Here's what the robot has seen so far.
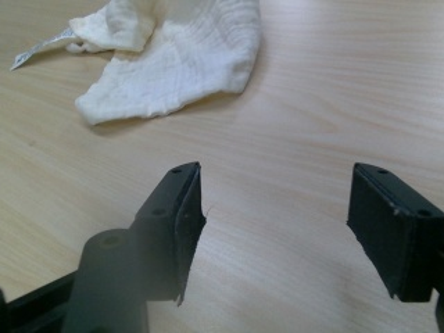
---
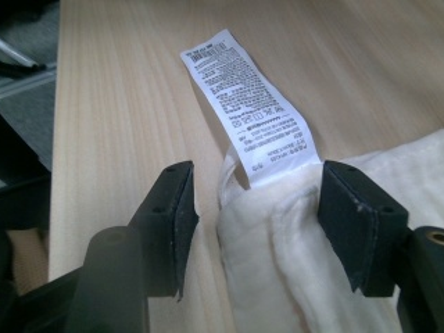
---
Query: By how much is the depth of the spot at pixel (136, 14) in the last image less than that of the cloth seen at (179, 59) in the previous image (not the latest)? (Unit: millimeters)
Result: 79 millimetres.
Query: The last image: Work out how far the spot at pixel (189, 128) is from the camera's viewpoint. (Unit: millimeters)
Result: Approximately 138 millimetres.
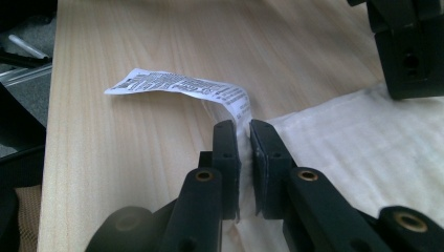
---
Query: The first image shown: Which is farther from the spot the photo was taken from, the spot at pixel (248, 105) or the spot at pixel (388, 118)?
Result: The spot at pixel (248, 105).
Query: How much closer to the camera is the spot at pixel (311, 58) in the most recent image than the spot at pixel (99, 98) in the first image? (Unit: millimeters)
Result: 96 millimetres.
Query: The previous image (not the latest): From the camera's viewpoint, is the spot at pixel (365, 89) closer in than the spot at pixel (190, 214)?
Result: No.
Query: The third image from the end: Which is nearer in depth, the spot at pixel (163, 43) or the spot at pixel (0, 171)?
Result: The spot at pixel (0, 171).
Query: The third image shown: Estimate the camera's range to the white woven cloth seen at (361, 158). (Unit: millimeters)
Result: Approximately 108 millimetres.
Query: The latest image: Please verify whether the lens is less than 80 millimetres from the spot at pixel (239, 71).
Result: No.
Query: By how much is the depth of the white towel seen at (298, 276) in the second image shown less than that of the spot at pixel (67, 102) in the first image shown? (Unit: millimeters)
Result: 165 millimetres.
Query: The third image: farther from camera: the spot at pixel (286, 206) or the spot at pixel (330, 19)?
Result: The spot at pixel (330, 19).
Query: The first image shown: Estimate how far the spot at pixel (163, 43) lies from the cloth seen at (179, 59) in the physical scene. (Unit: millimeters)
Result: Approximately 37 millimetres.
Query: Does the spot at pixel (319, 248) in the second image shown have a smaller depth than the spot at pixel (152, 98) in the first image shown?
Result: Yes.
